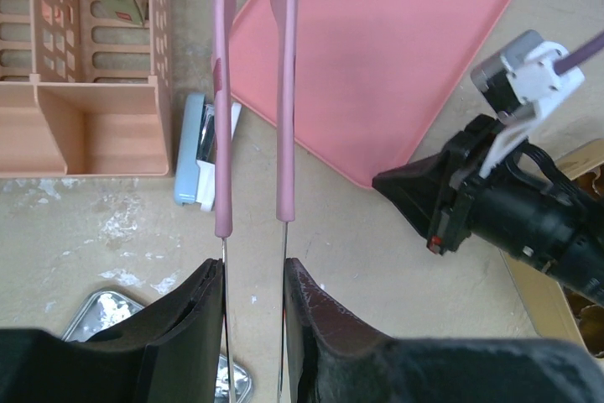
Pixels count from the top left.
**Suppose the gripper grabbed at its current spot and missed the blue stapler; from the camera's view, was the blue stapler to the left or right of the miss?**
Left

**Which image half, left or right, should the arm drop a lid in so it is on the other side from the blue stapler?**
Right

